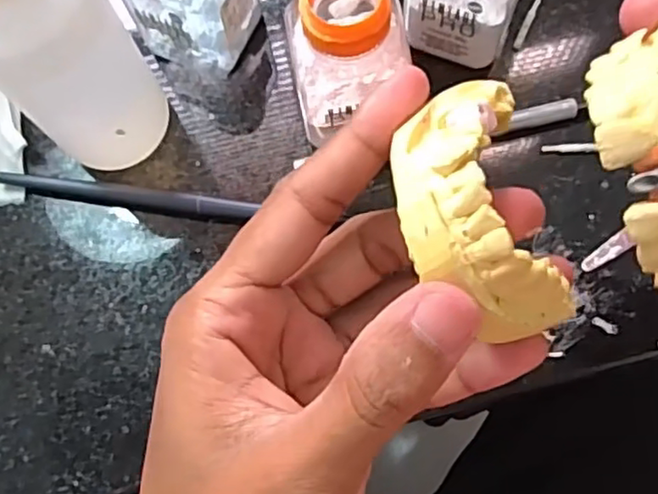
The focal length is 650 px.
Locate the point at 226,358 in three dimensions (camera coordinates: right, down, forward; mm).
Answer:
(-25, 28, 159)

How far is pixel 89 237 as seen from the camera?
0.867 feet

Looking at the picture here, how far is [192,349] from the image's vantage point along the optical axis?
162mm

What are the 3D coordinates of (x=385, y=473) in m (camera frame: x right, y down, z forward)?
(0.049, 0.195, 0.542)

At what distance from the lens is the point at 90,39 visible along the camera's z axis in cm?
20.9

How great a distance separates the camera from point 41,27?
194 millimetres

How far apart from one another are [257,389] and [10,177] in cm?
17.0

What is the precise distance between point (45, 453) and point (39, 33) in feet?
0.485

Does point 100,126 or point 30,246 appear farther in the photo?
point 30,246

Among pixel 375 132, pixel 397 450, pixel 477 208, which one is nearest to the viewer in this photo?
pixel 477 208

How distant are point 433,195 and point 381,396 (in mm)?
44

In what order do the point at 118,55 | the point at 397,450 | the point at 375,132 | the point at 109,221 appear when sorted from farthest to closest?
the point at 397,450, the point at 109,221, the point at 118,55, the point at 375,132

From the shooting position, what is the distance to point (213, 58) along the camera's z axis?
0.925 feet

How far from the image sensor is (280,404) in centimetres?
15.9

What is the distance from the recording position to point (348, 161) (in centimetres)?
16.3

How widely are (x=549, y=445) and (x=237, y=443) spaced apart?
0.410 m

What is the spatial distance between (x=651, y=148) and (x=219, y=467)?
0.371 ft

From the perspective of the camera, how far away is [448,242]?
0.136m

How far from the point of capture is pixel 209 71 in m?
0.284

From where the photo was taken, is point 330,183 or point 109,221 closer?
point 330,183

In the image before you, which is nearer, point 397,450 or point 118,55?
point 118,55

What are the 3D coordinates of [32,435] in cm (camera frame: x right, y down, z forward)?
(-11.1, 7.1, 24.3)

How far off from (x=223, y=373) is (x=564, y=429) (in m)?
0.407
